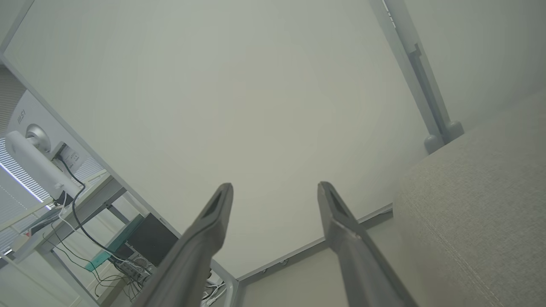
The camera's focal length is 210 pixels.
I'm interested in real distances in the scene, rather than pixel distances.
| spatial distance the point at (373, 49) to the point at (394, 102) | 16.7 centimeters. |
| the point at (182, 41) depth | 57.8 centimeters. |
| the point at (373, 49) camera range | 56.8 centimeters. |
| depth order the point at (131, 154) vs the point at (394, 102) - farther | The point at (131, 154). |
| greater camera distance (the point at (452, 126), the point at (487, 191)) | The point at (452, 126). |
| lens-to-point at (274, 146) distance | 69.1 centimeters. |
